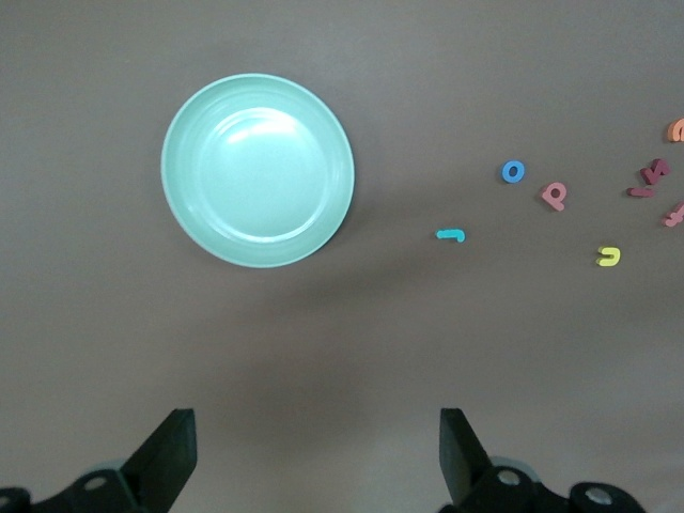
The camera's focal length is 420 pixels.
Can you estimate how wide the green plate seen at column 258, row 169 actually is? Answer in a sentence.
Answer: That'd be about 7.7 inches.
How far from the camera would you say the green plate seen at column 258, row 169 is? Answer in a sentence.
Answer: The depth is 17.5 inches.
